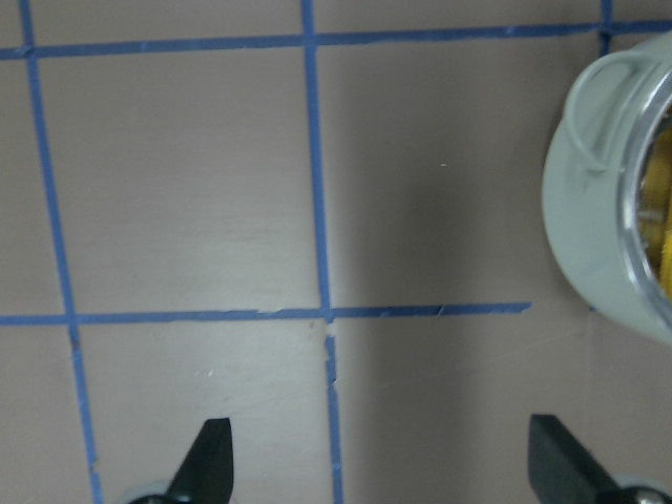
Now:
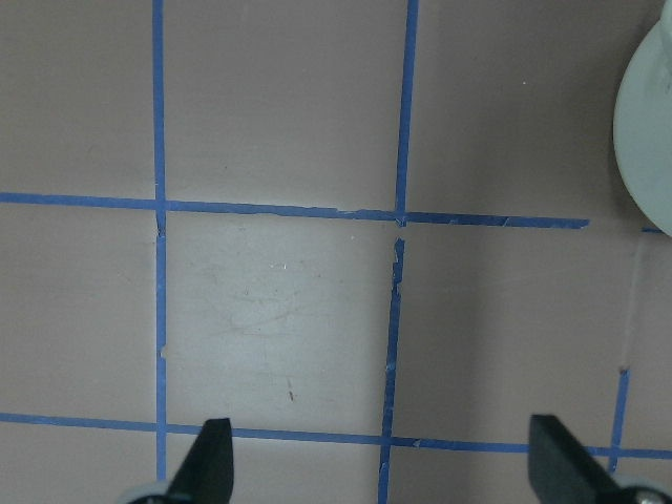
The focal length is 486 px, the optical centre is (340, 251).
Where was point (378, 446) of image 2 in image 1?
out of view
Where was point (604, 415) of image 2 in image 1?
hidden
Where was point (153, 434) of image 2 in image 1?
out of view
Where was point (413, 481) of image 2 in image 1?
out of view
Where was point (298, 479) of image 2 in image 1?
out of view
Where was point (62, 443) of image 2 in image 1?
out of view
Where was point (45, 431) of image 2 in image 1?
out of view
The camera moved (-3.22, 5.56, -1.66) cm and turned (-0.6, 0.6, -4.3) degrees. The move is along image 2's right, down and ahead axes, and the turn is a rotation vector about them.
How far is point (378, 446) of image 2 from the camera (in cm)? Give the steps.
Same point in image 1: out of view, so can't triangulate
Depth by eye ≈ 51.7 cm
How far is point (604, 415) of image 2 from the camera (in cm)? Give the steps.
Same point in image 1: hidden, so can't triangulate
Depth by eye ≈ 50.4 cm
